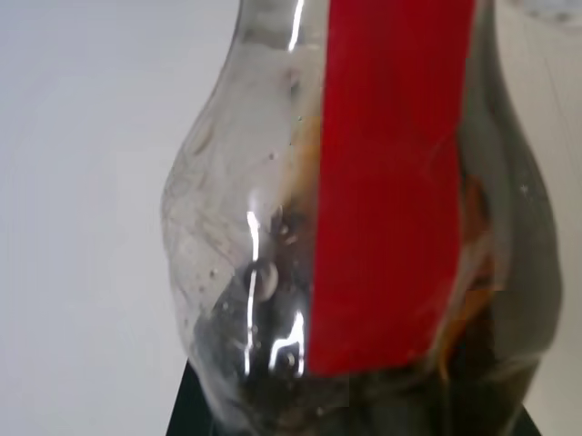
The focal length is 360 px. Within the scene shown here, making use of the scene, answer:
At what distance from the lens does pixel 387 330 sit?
2.98 inches

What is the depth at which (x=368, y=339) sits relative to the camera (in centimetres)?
7.2

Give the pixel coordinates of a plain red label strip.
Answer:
[391, 182]

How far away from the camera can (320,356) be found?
0.217 ft

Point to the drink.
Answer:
(468, 291)

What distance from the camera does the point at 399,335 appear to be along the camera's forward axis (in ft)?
0.234

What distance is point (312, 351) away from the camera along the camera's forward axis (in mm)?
66

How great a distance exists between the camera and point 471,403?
0.213ft

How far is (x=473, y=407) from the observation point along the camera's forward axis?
65 mm
